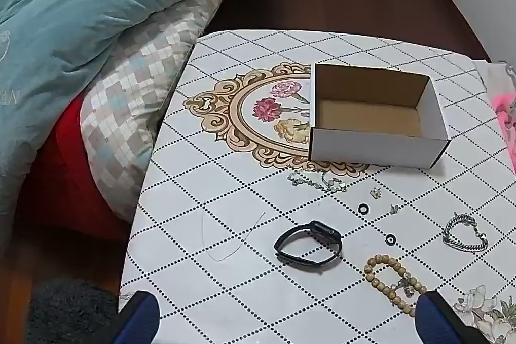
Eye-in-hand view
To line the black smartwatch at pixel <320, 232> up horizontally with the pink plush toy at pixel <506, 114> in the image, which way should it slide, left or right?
right
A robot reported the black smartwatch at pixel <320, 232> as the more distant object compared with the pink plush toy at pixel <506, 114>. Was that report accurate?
no
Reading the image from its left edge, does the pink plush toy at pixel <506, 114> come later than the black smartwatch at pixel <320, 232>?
yes
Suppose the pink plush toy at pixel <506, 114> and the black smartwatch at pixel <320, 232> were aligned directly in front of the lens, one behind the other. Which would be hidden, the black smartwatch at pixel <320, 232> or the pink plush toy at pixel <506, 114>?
the pink plush toy
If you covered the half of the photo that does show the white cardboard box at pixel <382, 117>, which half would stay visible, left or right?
left
